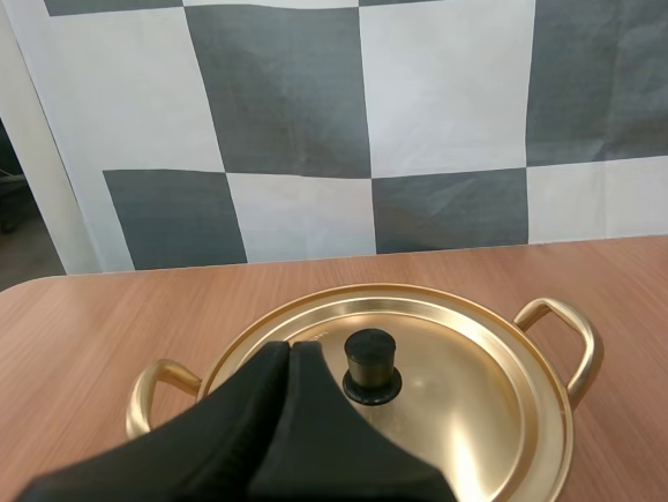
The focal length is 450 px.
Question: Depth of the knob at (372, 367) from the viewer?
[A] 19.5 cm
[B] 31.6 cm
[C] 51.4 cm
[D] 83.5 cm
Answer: [A] 19.5 cm

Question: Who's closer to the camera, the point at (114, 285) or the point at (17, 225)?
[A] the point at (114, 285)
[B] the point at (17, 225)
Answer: [A] the point at (114, 285)

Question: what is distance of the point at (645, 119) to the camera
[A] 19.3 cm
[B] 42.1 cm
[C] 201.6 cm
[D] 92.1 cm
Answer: [B] 42.1 cm

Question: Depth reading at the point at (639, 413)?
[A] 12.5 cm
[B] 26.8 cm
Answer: [B] 26.8 cm

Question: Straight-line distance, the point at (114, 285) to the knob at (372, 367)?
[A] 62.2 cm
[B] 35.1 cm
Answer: [B] 35.1 cm

